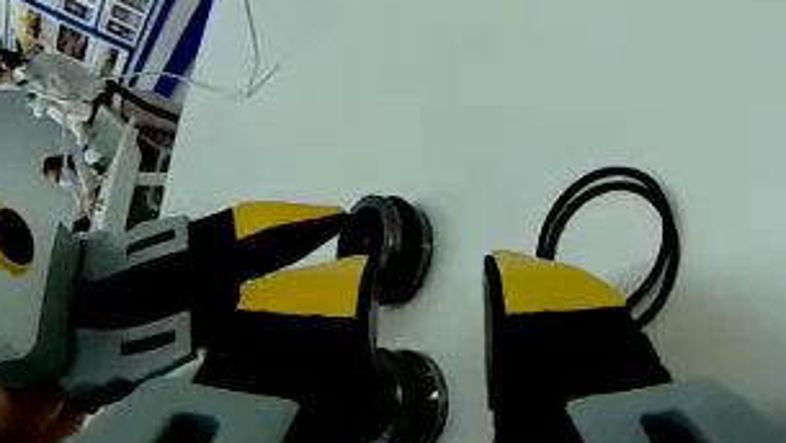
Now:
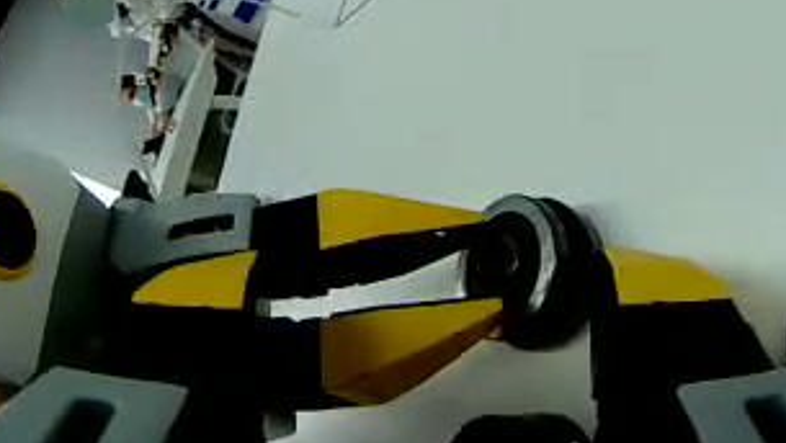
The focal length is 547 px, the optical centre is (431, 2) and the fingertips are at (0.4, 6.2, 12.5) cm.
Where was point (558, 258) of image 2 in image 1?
[396, 232]
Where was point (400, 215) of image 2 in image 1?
[291, 214]
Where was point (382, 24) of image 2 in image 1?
[287, 92]
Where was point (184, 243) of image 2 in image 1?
[141, 253]
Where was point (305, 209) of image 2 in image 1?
[224, 218]
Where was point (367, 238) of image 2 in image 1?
[266, 228]
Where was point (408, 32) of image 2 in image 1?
[305, 96]
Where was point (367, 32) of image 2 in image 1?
[274, 99]
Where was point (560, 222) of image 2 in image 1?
[398, 211]
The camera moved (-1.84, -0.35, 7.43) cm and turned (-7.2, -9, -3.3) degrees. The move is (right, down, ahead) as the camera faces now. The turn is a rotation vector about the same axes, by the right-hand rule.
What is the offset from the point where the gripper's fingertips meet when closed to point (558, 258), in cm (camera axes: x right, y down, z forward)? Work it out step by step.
Same point in image 1: (396, 232)
Lens distortion: significant, but it mostly cancels in the depth
Without the rotation = (396, 232) rotated by (7.2, 9, 3.3) degrees = (471, 155)
Disparity in y = 155 - 258 = -103 px
Pixels from centre = 155 - 2 = 153 px
Depth = (focal length × move down - pixels from centre × move ahead) / disparity = (547 × (-0.35) - 153 × 7.43) / (-103) = (-191.45 - 1136.79) / (-103) = -1328.24 / (-103) = 12.9 cm
Right of the camera ≈ 3.3 cm
Down from the camera ≈ 6.7 cm
From the fingertips = (right, down, depth) - fingertips = (3.3, 6.7, 12.9) - (0.4, 6.2, 12.5) = (2.9, 0.5, 0.4) cm
If I closed now, would that point be between the fingertips? maybe
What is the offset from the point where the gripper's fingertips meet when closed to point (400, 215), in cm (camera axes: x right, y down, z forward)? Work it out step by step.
Same point in image 1: (291, 214)
Lens distortion: too large to triangulate
Estimated depth ≈ 14.7 cm
Right of the camera ≈ -0.9 cm
Down from the camera ≈ 6.0 cm
From the fingertips = (right, down, depth) - fingertips = (-0.9, 6.0, 14.7) - (0.4, 6.2, 12.5) = (-1.3, -0.2, 2.2) cm
If I closed now, would that point be between the fingertips? no
